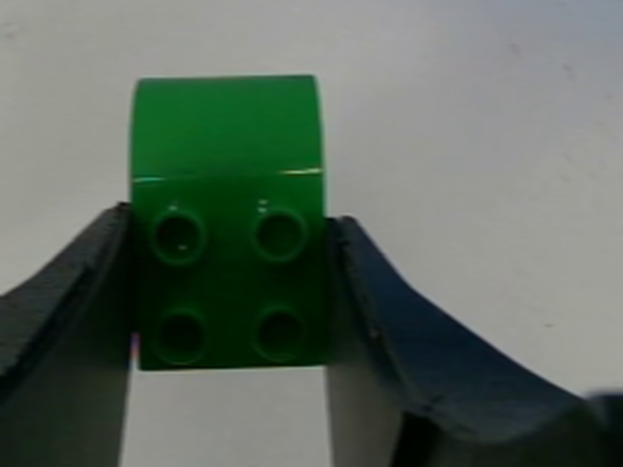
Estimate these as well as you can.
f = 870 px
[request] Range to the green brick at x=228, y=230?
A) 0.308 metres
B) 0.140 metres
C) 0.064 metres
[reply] B
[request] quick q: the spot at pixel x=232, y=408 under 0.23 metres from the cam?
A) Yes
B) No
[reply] B
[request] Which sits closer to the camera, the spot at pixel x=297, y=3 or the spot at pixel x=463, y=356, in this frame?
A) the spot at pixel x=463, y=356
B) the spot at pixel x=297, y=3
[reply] A
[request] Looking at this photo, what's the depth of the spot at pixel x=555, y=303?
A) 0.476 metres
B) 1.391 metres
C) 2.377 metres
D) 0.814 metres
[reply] A
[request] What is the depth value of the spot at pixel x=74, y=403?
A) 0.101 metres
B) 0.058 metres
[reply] A
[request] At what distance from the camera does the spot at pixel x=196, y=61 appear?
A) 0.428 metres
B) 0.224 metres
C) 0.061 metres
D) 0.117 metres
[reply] A
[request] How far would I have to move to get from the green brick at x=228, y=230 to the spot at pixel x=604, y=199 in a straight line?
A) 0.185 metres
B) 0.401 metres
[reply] B
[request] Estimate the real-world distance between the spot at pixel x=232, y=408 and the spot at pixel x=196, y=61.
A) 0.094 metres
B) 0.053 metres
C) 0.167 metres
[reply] C
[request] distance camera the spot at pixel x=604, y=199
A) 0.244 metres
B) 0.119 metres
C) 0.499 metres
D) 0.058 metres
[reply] C
